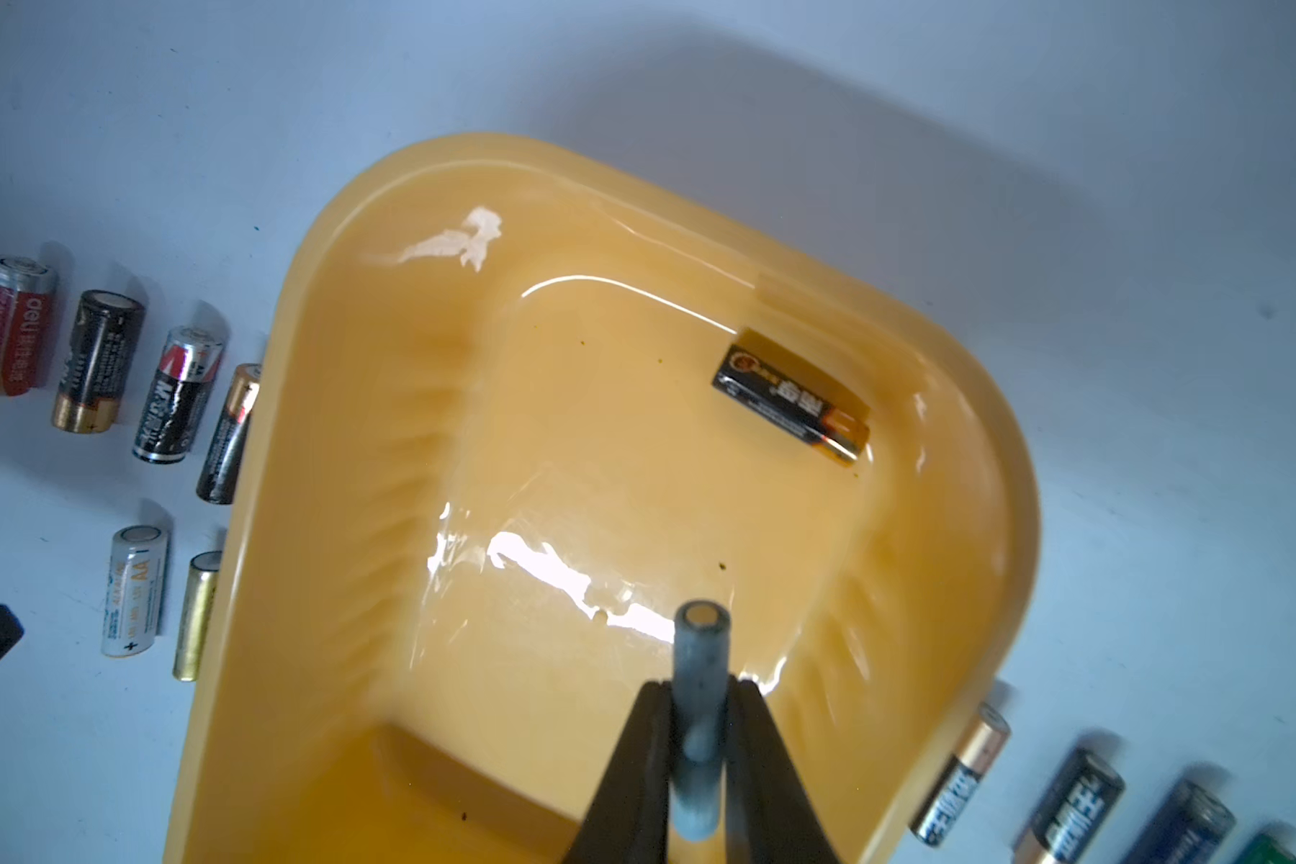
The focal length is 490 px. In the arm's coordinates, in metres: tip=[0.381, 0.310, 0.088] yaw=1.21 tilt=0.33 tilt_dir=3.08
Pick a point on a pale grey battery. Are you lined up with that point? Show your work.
Pale grey battery: at (141, 541)
Spot straight below the gripper: (692, 705)
Gap right in the image ~ -0.217 m
Gap up in the image ~ -0.004 m
Image right, in the arm's axes = (cos(yaw), sin(yaw)) = (cos(1.21), sin(1.21)) = (0.353, 0.936)
Image up, in the arm's axes = (-sin(yaw), cos(yaw)) = (-0.936, 0.353)
Move = gap right * image right + gap up * image up = -0.217 * (0.353, 0.936) + (-0.004) * (-0.936, 0.353) = (-0.073, -0.205) m
Goal = tip + move = (0.381, 0.310) + (-0.073, -0.205) = (0.308, 0.105) m
Distance to move = sqrt((-0.073)**2 + (-0.205)**2) = 0.218 m
Lined up (within 0.02 m)? 0.218 >= 0.02, so no
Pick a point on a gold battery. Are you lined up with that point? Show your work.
Gold battery: at (204, 568)
Spot straight below the gripper: (692, 705)
Gap right in the image ~ -0.188 m
Gap up in the image ~ -0.011 m (as if seen from straight overhead; perspective puts the point's pixel above the landing spot)
Image right, in the arm's axes = (cos(yaw), sin(yaw)) = (cos(1.21), sin(1.21)) = (0.353, 0.936)
Image up, in the arm's axes = (-sin(yaw), cos(yaw)) = (-0.936, 0.353)
Move = gap right * image right + gap up * image up = -0.188 * (0.353, 0.936) + (-0.011) * (-0.936, 0.353) = (-0.056, -0.180) m
Goal = tip + move = (0.381, 0.310) + (-0.056, -0.180) = (0.325, 0.130) m
Distance to move = sqrt((-0.056)**2 + (-0.180)**2) = 0.189 m
Lined up (within 0.02 m)? 0.189 >= 0.02, so no
